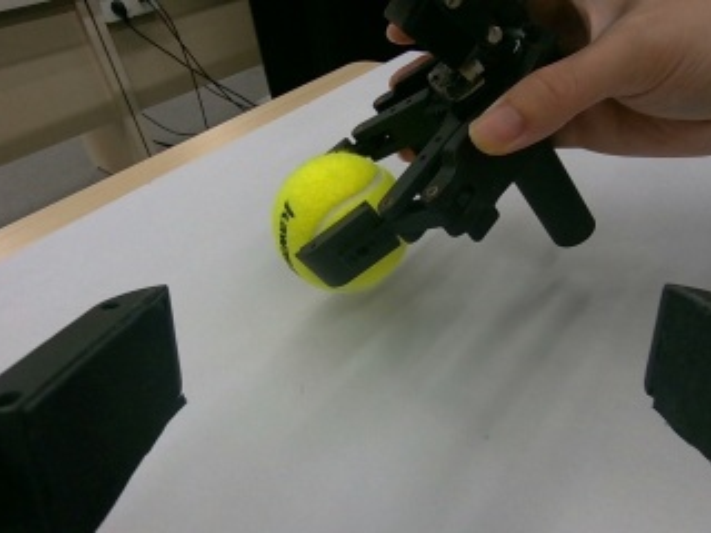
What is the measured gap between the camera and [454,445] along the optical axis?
0.209 m

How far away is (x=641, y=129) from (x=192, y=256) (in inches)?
11.08

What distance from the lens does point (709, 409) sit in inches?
3.12

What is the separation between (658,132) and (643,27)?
2.29 inches

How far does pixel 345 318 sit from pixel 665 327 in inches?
7.88

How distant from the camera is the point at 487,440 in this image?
20.8 centimetres

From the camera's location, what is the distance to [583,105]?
0.544ft

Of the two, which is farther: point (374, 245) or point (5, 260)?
point (5, 260)

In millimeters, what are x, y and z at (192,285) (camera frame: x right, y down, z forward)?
(-106, 12, 318)

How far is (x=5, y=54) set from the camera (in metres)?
1.198

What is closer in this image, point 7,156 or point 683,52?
point 683,52

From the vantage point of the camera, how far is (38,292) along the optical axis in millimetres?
332

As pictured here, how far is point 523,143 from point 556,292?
13.6cm

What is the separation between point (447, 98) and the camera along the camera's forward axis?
203 mm

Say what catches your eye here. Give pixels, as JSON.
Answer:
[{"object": "ball", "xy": [332, 218]}]

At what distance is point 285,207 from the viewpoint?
0.223 m

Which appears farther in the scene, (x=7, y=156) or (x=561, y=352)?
(x=7, y=156)

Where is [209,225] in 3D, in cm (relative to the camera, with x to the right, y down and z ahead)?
(-11.0, -3.1, 37.2)
